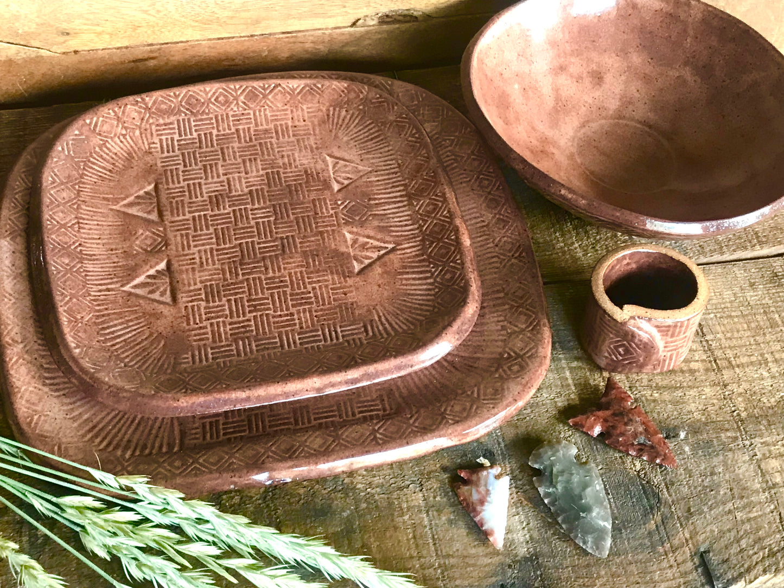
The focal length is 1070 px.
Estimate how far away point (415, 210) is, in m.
0.468
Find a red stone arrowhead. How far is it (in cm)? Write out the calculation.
Location: (625, 426)
Edge pixels: (599, 407), (676, 463)
Apparent size = √((676 - 599)² + (463 - 407)²) = 95 px
Physical size ≈ 3.8 cm
Distance = focal length · physical size / apparent size = 1070 · 3.8 / 95 = 42.8 cm
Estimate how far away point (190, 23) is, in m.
0.502
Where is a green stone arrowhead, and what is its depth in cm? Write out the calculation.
Location: (574, 496)
Edge pixels: (544, 443), (606, 556)
Apparent size = √((606 - 544)² + (556 - 443)²) = 129 px
Physical size ≈ 5.0 cm
Distance = focal length · physical size / apparent size = 1070 · 5.0 / 129 = 41.5 cm
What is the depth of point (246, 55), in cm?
52.3
